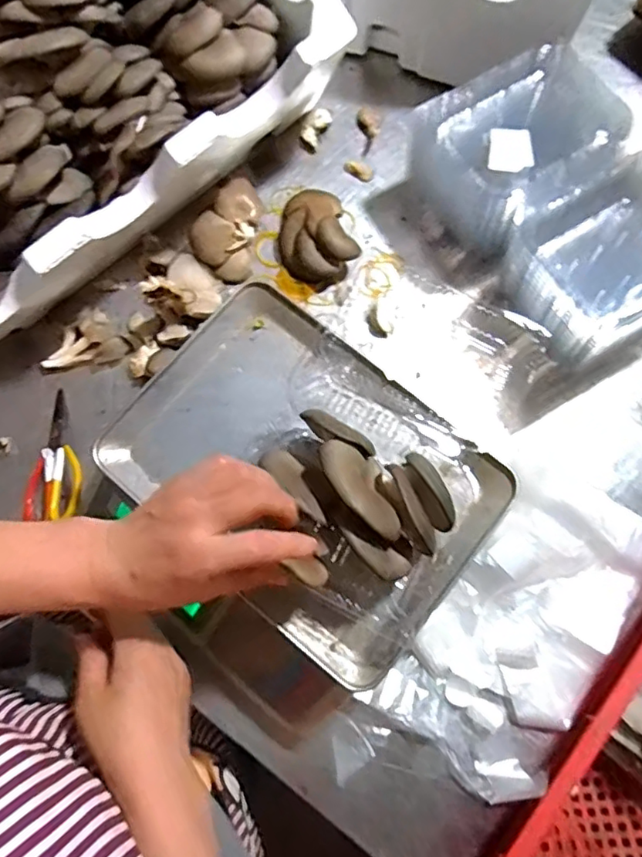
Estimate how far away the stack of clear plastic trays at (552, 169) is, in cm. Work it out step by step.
Edges: (429, 207), (600, 76)
Real size ≈ 24.1 cm
Size in pixels = √((600 - 429)² + (207 - 76)²) = 215 px
Focal length ≈ 570 px
Depth = focal length · real size / size in pixels = 570 · 24.1 / 215 = 63.9 cm
